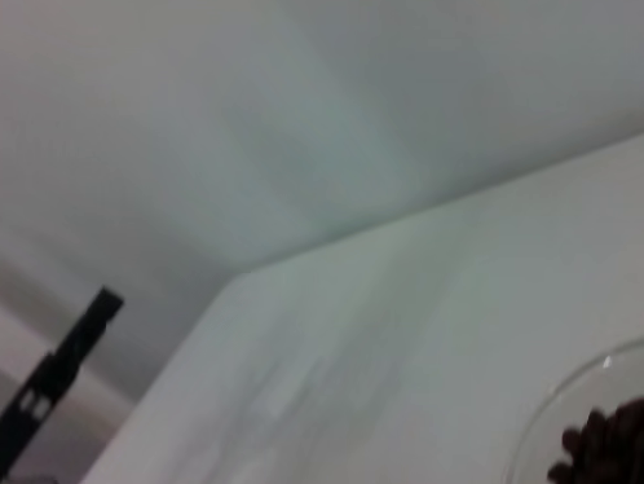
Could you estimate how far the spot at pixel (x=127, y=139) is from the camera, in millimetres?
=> 791 millimetres
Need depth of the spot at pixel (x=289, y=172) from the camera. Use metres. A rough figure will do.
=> 0.71 metres
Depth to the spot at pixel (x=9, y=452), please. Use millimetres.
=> 463 millimetres
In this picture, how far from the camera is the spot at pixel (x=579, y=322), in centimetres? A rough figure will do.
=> 38 centimetres
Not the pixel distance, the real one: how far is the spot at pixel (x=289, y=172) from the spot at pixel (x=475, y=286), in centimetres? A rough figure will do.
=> 28 centimetres
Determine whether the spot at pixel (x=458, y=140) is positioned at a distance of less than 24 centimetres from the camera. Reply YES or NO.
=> NO
